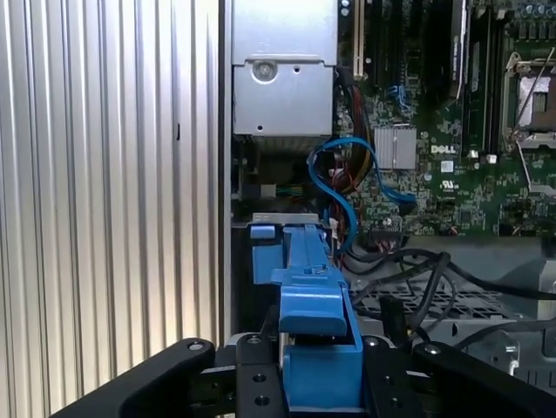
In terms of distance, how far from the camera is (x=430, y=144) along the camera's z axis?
363 mm

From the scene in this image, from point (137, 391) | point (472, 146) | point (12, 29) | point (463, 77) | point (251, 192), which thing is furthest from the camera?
point (12, 29)

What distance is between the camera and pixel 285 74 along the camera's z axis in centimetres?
21.7

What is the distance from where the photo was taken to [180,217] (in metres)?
0.386

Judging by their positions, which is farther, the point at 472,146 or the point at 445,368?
the point at 472,146

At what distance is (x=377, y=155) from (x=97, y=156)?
30.2 cm

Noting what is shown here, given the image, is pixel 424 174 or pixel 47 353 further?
pixel 47 353

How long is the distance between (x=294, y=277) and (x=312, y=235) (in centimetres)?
8.6

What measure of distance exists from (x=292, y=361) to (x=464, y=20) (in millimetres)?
316

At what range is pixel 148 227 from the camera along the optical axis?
384 millimetres

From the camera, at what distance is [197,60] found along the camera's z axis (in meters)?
0.379

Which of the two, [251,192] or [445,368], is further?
[251,192]

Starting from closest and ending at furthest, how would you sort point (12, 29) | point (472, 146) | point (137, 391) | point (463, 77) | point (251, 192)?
point (137, 391) < point (251, 192) < point (463, 77) < point (472, 146) < point (12, 29)

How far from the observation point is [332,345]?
0.099 meters

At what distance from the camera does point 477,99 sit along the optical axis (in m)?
0.342

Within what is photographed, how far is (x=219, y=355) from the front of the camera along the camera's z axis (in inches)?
4.24

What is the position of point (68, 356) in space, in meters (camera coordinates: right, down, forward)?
(-0.240, 0.168, 0.387)

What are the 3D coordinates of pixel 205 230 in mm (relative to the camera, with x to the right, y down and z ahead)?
(-82, 24, 388)

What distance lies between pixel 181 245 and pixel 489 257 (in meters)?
0.346

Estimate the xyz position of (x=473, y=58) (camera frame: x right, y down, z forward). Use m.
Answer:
(0.196, -0.150, 0.344)

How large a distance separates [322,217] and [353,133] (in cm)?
8.2

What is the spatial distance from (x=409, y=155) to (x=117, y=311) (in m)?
0.362

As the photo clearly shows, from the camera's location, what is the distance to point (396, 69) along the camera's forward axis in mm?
356
